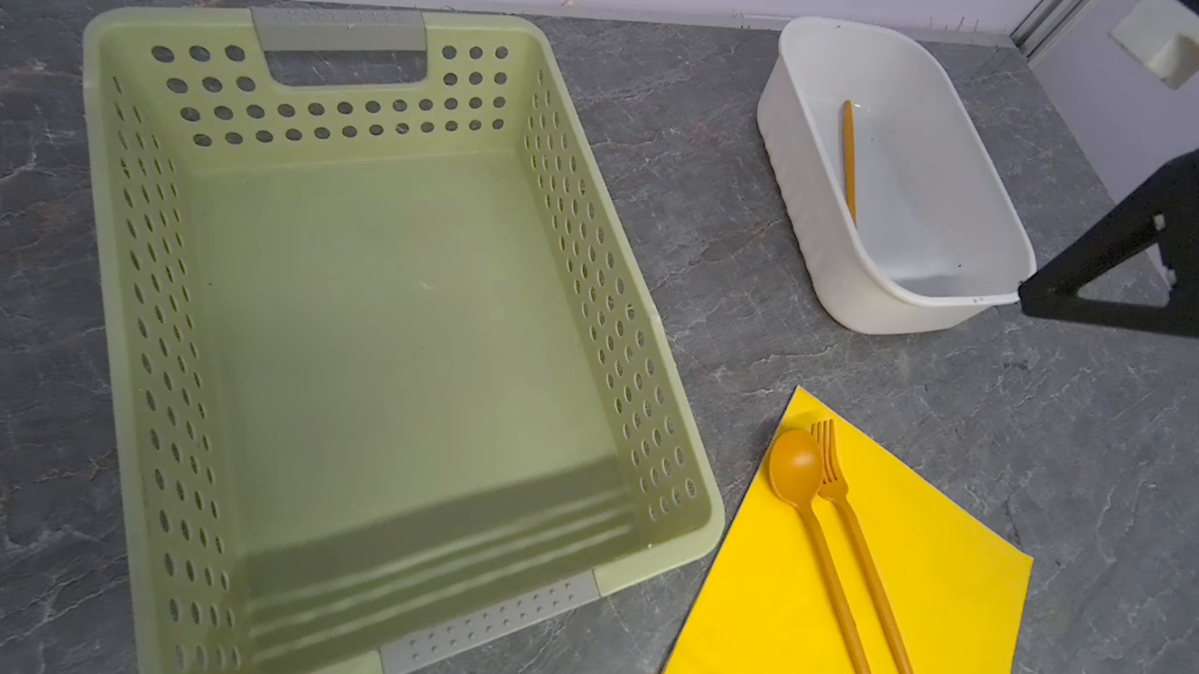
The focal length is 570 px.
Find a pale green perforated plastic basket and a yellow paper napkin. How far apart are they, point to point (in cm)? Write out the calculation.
Pale green perforated plastic basket: at (415, 456), depth ≈ 30.2 cm
Yellow paper napkin: at (759, 639), depth ≈ 32.2 cm
Difference in the image plane ≈ 21.0 cm
Depth difference = 32.2 - 30.2 = 2.0 cm
Total distance = √(difference in the image plane² + depth difference²) = √(21.0² + 2.0²) = 21.1 cm
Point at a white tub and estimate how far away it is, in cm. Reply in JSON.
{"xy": [934, 255], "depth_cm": 48.4}
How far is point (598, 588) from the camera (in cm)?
22.6
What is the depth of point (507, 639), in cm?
28.6
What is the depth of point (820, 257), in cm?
40.8
